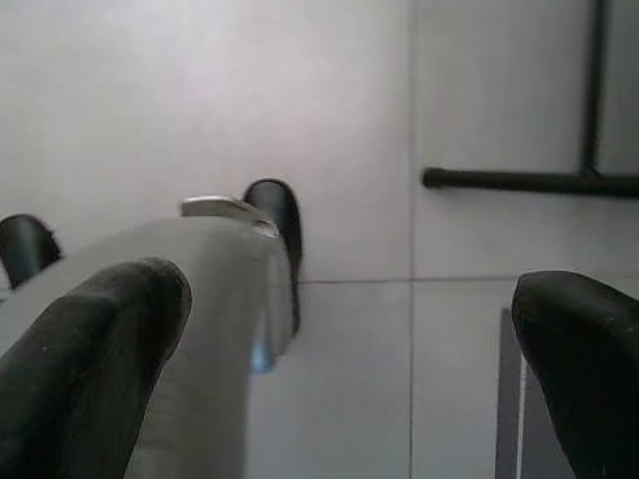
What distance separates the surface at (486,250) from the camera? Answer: 25 in
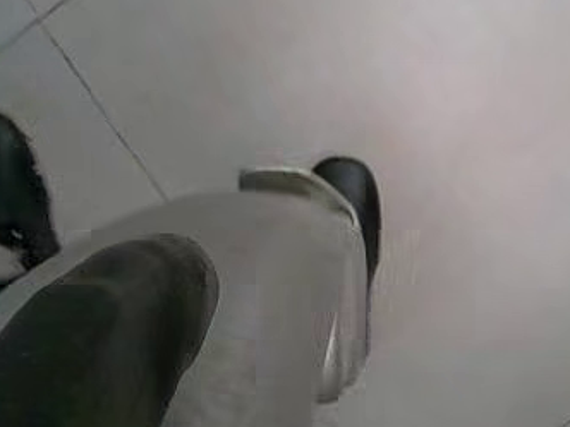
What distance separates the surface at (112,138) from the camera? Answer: 25 in
